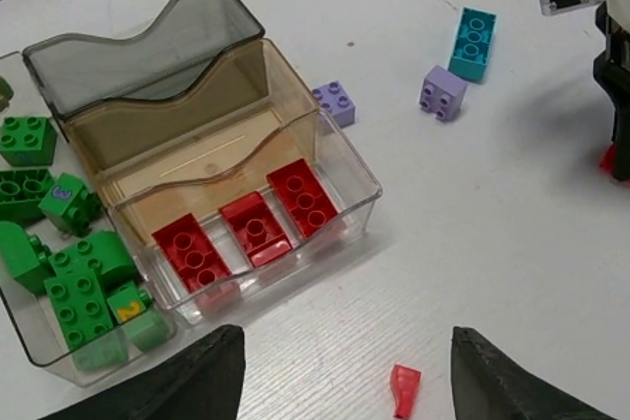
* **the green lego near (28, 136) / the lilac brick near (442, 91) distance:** 32.4 centimeters.
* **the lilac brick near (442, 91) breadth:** 3.4 centimeters.
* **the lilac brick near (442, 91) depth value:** 45.3 centimeters.
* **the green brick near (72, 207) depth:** 38.9 centimeters.
